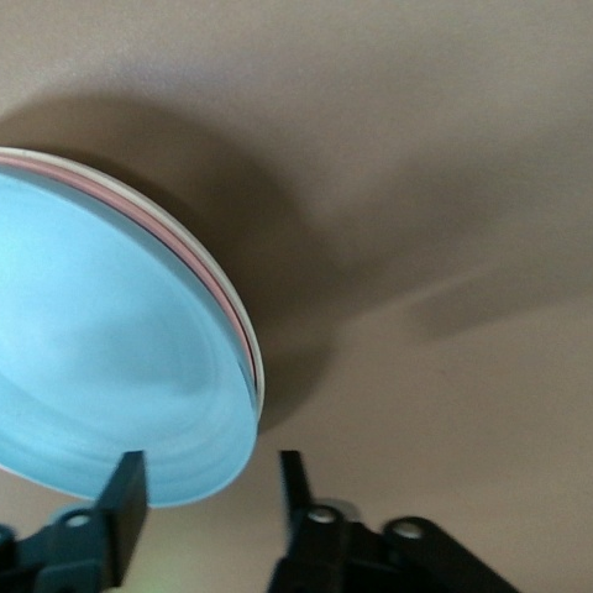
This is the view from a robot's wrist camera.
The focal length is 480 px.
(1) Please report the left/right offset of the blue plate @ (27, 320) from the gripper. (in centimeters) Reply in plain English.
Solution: To be in line with the blue plate @ (27, 320), the fingertips should slide 9.3 cm left.
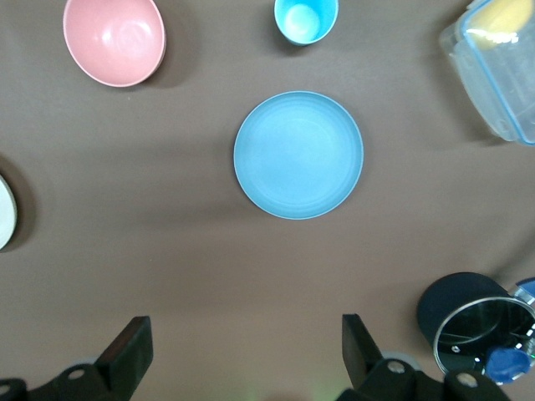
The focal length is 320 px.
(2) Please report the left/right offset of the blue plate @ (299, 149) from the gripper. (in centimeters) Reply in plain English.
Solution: To be in line with the blue plate @ (299, 149), the fingertips should slide 6.2 cm right.
